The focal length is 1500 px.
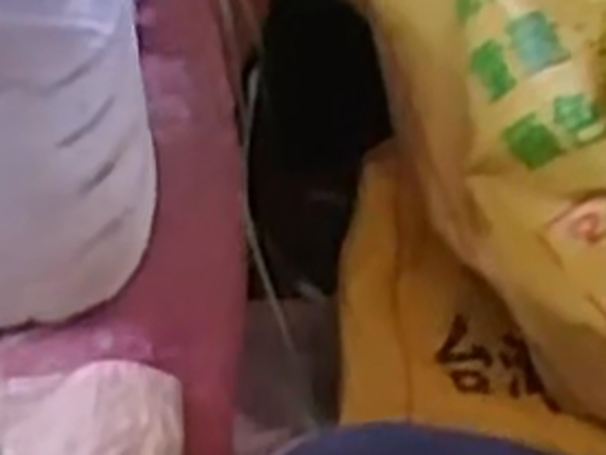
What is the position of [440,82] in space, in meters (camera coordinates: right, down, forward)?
(0.093, -0.098, 1.047)

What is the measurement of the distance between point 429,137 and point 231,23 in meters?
0.157

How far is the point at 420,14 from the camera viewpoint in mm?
1039

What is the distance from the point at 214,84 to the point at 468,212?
0.895 ft

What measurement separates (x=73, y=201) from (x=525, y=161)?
452 mm

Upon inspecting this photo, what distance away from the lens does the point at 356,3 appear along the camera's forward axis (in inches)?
45.95

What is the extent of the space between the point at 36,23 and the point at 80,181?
126mm

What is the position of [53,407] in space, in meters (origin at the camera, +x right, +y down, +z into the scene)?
(-0.098, 0.071, 0.583)

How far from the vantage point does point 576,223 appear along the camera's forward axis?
98.4 centimetres

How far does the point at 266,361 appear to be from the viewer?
1061mm

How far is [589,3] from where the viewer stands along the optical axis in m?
0.963

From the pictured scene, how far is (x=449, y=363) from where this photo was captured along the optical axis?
1.005 meters

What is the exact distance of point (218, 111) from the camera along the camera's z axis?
796 mm

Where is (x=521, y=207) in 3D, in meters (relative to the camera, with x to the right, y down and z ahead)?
(0.141, -0.012, 0.993)

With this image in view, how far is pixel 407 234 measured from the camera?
105.7 cm

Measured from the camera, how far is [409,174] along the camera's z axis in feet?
3.477

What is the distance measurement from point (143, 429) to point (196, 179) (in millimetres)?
175
